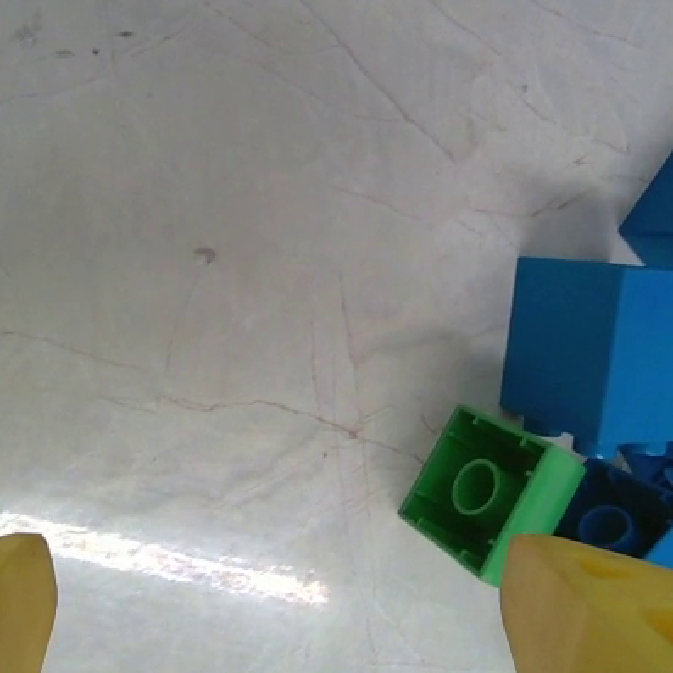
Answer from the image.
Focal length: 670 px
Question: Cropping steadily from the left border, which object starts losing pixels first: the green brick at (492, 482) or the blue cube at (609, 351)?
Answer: The green brick

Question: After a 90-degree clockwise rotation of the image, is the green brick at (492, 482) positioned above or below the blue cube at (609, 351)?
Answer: Above

